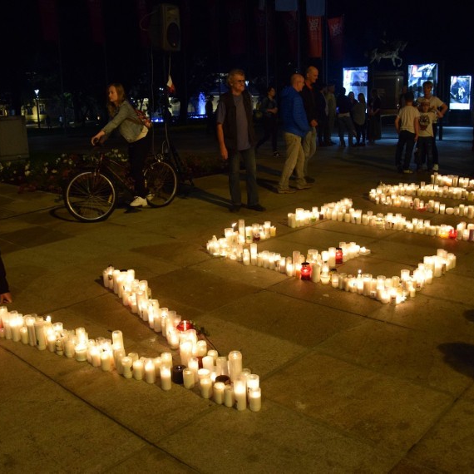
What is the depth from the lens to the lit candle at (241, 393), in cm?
354.5
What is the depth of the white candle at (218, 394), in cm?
361.9
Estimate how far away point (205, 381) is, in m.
3.701
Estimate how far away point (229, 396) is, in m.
3.600
